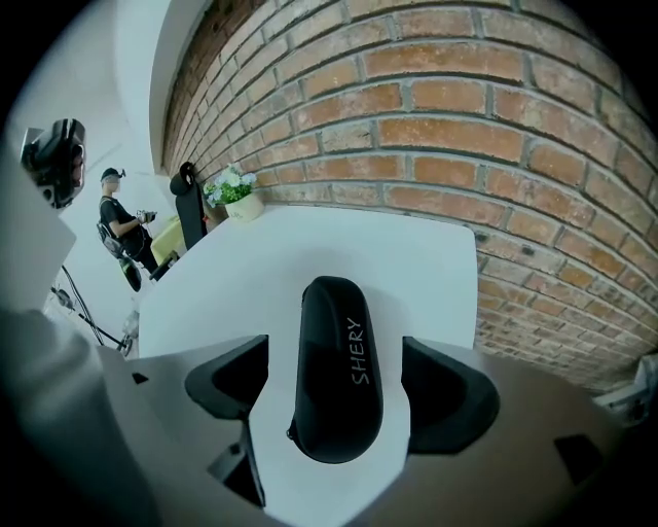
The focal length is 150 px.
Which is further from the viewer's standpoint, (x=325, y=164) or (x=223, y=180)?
(x=223, y=180)

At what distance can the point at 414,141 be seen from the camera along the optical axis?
0.196m

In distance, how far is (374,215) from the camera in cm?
32.7

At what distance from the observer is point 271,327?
0.674 feet

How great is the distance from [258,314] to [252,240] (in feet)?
0.782

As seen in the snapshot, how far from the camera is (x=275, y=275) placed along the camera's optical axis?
27.8 centimetres

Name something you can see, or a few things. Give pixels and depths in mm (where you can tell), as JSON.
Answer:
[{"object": "white table", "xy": [307, 247], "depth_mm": 309}, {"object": "person", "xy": [123, 231]}, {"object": "black oblong case", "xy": [337, 370], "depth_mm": 96}]

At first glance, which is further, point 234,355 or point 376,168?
point 376,168

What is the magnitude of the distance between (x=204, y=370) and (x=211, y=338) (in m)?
0.237

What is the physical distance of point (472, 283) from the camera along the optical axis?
0.170m

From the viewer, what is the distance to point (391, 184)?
273 millimetres

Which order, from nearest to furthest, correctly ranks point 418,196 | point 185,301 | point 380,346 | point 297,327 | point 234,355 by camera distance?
1. point 234,355
2. point 380,346
3. point 297,327
4. point 418,196
5. point 185,301

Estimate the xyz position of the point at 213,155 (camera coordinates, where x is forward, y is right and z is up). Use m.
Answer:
(0.528, -0.524, 0.486)

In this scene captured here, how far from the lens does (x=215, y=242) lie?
460 millimetres

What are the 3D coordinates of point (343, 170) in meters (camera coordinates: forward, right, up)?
(0.306, 0.033, 0.200)

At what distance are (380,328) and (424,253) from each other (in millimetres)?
142

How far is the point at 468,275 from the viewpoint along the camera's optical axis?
0.588 feet

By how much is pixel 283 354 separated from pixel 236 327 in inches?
3.89
